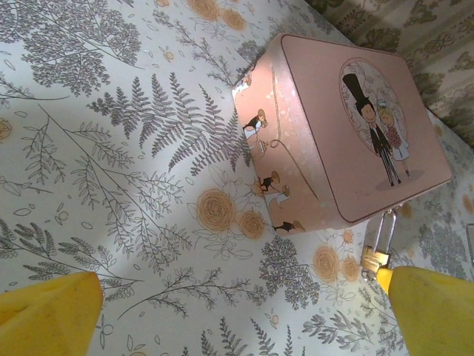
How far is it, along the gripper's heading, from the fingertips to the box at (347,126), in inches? 7.6 in.
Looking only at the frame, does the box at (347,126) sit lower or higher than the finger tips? The box at (347,126) is higher in the frame.
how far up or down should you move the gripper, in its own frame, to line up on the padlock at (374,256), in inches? It's 6.3 in down in the gripper's frame.
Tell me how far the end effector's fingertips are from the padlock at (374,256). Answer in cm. Around 30.0 cm, I'd say.
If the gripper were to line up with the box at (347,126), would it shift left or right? Right, as far as I can tell.
